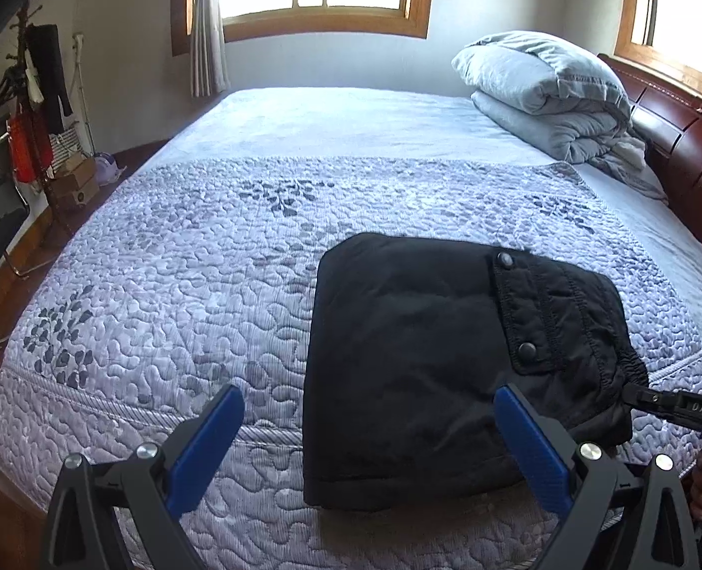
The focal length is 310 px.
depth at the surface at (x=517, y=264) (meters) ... 0.253
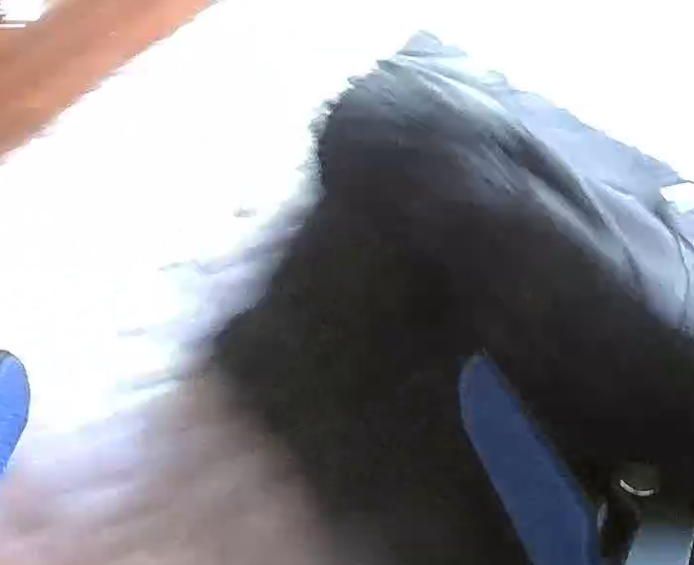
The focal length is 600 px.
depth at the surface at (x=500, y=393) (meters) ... 0.105
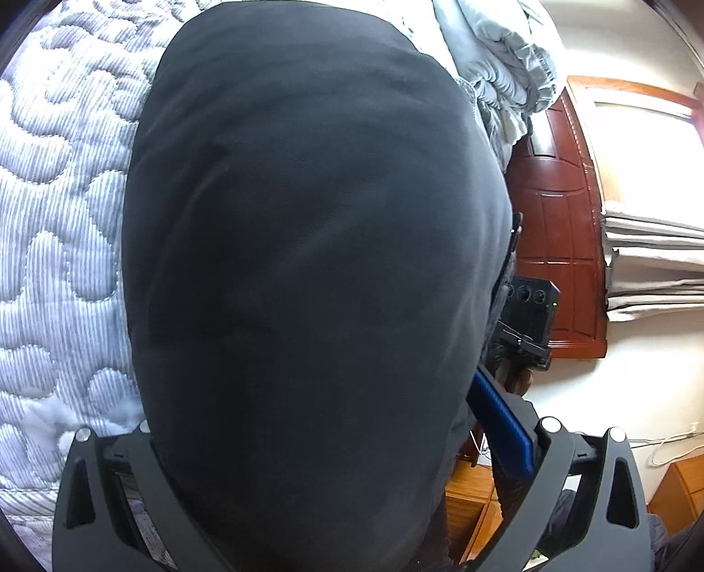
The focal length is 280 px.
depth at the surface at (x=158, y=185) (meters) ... 0.050
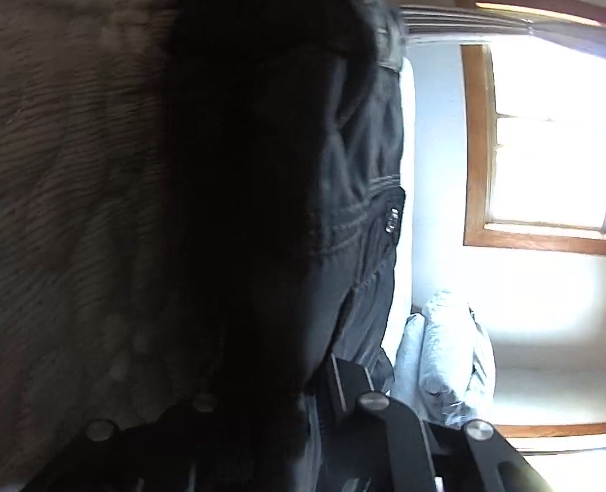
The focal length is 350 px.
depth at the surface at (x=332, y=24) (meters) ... 0.073
